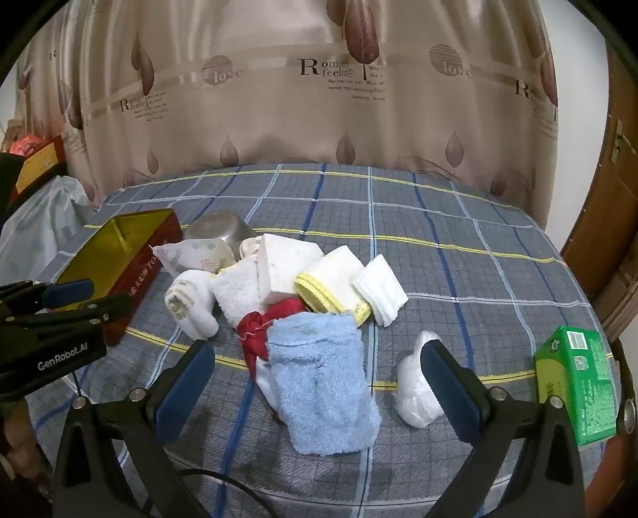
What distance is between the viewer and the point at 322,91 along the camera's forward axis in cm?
42.5

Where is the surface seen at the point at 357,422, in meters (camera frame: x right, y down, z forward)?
(0.026, 0.102, 0.141)

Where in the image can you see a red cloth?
[263,323]

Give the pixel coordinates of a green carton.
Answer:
[574,383]

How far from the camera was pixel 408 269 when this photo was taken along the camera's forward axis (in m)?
0.305

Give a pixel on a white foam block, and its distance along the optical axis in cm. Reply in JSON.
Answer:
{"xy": [285, 263], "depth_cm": 23.9}

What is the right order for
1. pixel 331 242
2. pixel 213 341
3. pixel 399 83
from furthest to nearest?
pixel 399 83
pixel 331 242
pixel 213 341

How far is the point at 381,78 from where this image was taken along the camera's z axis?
1.185 ft

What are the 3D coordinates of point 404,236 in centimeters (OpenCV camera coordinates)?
(13.2, -5.3, 35.8)

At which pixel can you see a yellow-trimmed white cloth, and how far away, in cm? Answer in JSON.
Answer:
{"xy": [335, 287], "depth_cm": 22.2}

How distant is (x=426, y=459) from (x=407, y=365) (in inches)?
3.34

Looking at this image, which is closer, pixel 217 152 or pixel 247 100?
pixel 247 100

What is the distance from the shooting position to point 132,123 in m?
0.469

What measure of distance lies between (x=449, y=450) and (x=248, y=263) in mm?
254

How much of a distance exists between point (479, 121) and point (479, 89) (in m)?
0.084

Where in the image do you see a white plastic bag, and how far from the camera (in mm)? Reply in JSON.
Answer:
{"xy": [415, 383], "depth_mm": 165}

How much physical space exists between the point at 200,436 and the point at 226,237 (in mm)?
233

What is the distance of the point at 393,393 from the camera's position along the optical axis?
0.618 ft

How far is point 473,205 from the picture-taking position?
0.454m

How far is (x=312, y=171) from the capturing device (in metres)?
0.521

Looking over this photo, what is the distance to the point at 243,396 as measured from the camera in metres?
0.186

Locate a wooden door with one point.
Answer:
(610, 223)
